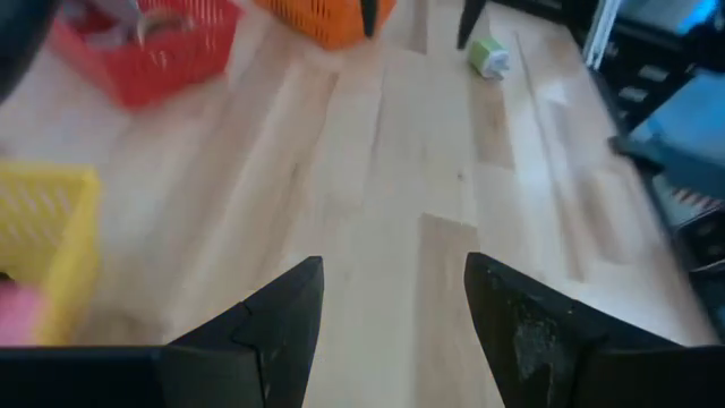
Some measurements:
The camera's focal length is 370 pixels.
gap fingertips the orange bin at x=329, y=18 - 31 cm
depth to the red bin at x=139, y=73 - 24 cm
the red bin at x=139, y=73 left/right of gripper - left
